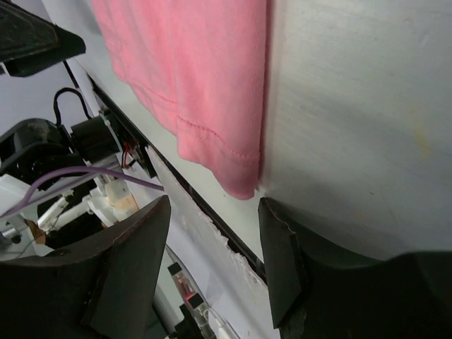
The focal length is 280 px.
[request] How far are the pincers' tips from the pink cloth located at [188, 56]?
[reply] 7.5 centimetres
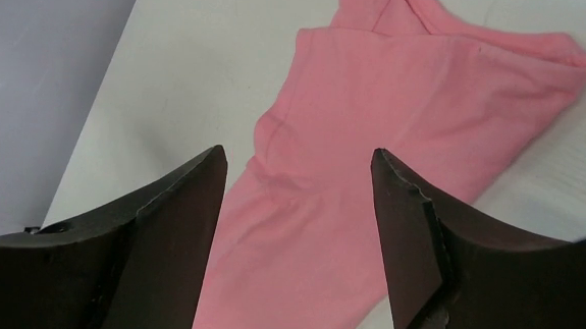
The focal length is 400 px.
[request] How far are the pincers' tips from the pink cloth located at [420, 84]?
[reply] 18.8 centimetres
